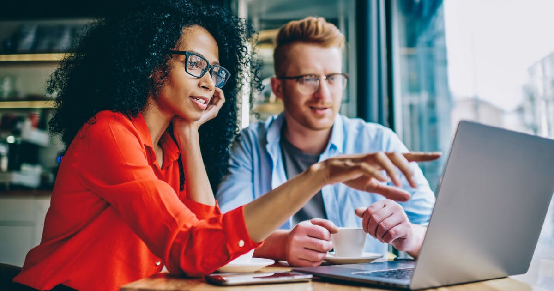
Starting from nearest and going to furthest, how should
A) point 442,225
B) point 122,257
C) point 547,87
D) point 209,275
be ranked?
1. point 442,225
2. point 209,275
3. point 122,257
4. point 547,87

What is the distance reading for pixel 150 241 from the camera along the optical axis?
2.68 ft

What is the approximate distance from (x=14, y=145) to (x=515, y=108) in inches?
144

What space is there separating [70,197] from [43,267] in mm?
174

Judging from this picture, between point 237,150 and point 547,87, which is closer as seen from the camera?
point 547,87

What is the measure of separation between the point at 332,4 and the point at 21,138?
2.81 meters

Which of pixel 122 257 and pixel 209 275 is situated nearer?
pixel 209 275

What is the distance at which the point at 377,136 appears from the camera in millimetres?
1731

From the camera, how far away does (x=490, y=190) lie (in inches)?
26.8

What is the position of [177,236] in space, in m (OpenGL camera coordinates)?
(-0.19, -0.17, -0.78)

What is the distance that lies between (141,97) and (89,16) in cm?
303

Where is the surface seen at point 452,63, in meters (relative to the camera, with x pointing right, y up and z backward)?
(0.75, 0.35, -1.77)

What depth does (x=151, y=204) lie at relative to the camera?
815 millimetres

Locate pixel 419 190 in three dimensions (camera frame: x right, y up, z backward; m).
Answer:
(0.51, -0.16, -1.49)

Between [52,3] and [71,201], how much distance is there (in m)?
3.21

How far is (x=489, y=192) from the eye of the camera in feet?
2.23

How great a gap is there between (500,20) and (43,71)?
12.2ft

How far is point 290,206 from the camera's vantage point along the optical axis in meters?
0.75

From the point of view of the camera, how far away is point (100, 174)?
0.94 meters

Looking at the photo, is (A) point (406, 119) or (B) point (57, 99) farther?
(A) point (406, 119)

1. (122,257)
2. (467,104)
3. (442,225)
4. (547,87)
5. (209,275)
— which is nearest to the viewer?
(442,225)

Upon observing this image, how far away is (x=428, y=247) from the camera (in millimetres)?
625

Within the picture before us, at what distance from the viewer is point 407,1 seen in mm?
2299
